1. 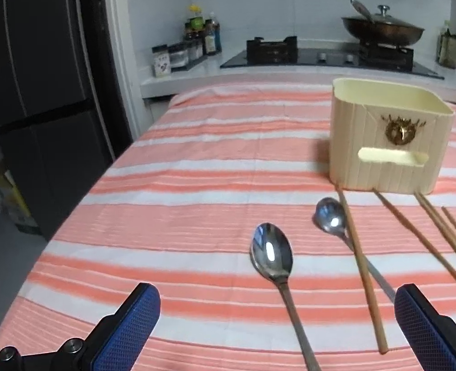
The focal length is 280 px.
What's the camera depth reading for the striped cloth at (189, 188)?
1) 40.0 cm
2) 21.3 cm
1)
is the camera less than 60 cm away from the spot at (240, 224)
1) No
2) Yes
2)
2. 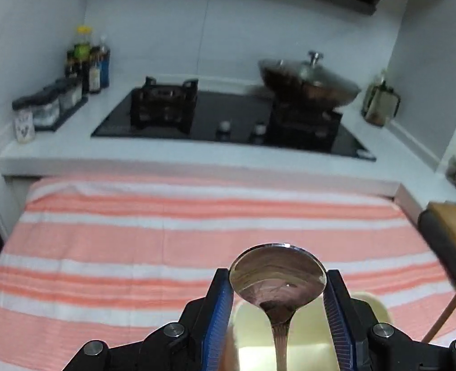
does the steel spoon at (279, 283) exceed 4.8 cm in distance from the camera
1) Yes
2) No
1)
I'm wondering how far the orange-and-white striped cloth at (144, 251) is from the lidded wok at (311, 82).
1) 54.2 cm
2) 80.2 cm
1)
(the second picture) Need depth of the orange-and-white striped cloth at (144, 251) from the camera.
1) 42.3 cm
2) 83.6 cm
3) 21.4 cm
1)
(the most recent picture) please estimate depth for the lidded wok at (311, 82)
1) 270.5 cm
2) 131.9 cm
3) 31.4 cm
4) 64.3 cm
4)
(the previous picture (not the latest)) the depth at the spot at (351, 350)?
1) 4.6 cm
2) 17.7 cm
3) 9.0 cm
2)
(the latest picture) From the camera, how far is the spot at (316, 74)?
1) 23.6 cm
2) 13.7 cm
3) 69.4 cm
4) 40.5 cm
3)
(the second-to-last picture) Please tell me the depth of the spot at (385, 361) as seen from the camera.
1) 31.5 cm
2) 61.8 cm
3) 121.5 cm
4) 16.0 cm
4)
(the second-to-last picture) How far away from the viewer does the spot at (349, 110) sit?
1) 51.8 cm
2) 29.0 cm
2)
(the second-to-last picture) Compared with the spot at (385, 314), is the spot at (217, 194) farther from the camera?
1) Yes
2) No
1)
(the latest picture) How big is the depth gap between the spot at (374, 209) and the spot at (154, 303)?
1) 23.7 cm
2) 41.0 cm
1)
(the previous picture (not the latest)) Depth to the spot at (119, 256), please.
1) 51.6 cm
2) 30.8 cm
2)
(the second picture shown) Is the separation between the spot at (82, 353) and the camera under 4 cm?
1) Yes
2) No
2)
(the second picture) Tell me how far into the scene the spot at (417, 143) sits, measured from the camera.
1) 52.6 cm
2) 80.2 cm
2)
